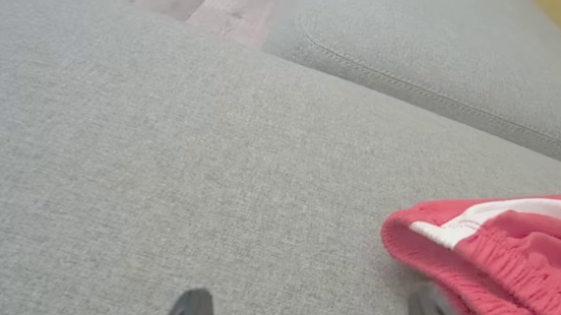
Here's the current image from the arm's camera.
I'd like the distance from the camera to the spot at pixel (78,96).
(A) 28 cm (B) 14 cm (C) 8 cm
(A) 28 cm
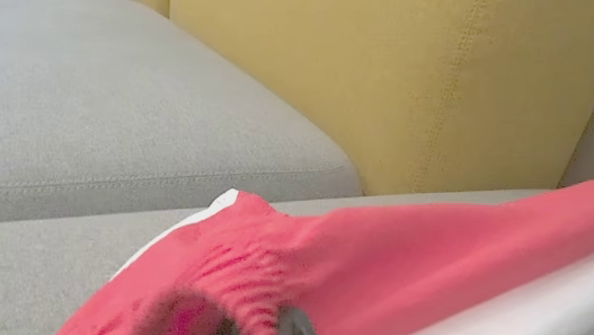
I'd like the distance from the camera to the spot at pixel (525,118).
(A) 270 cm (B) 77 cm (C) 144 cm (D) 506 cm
(B) 77 cm
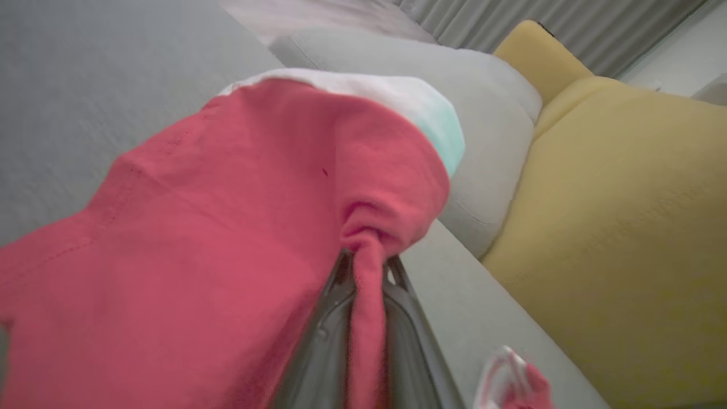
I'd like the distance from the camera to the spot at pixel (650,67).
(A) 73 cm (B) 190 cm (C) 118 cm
(B) 190 cm
